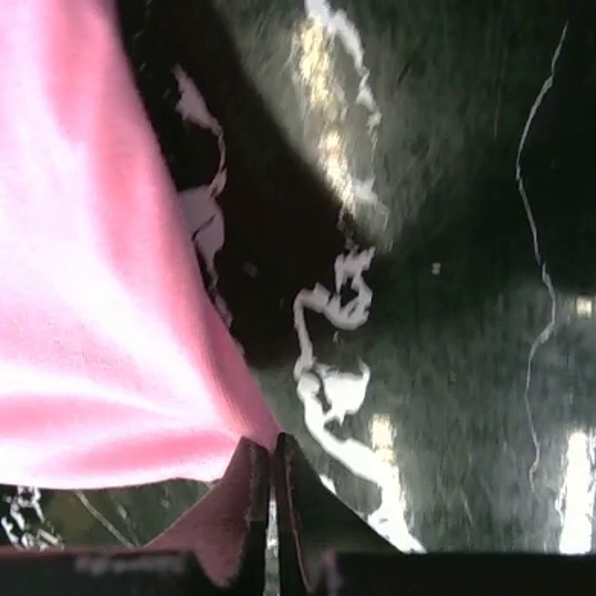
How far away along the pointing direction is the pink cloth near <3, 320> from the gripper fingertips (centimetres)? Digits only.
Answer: 4.6
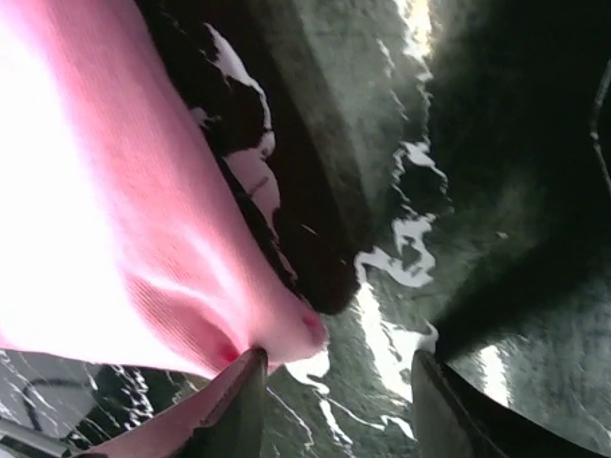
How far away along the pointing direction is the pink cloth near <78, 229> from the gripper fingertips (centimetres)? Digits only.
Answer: 3.7
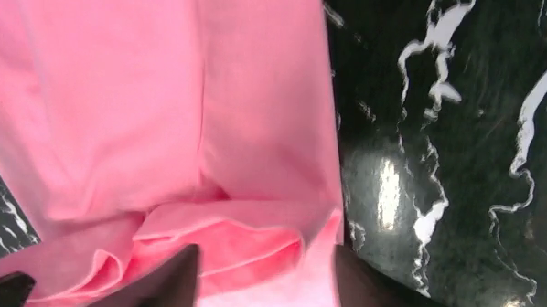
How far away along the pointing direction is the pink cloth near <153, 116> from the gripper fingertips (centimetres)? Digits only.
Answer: 7.7
